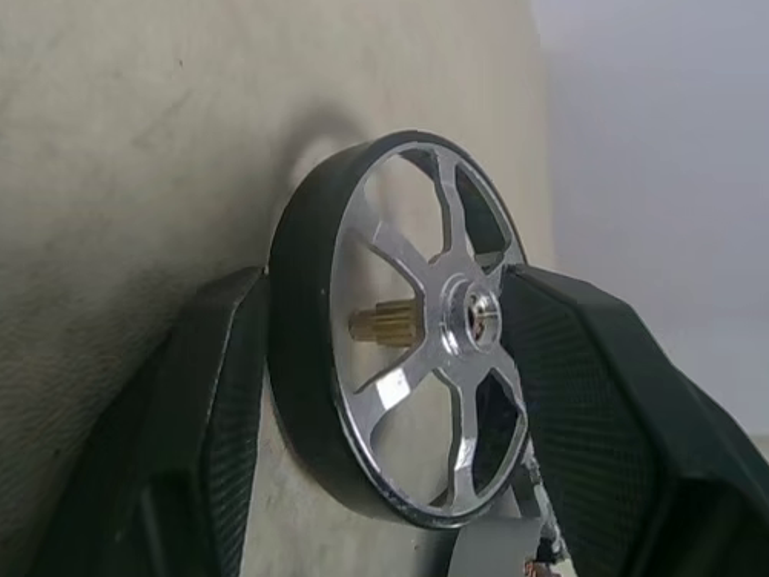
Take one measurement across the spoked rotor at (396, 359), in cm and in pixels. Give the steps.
True span ≈ 7.4 cm
Endpoints: (391, 136), (401, 518)
Apparent span = sqrt((401 - 391)^2 + (518 - 136)^2) = 382 px
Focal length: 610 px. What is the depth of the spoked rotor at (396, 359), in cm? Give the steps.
Distance from the camera = focal length * true span / apparent span = 610 * 7.4 / 382 = 11.8 cm
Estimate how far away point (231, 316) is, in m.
0.080
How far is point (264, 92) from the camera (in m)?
0.120
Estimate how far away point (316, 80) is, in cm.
14.1
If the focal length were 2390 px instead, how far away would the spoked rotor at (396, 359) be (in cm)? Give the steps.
Distance from the camera = focal length * true span / apparent span = 2390 * 7.4 / 382 = 46.3 cm
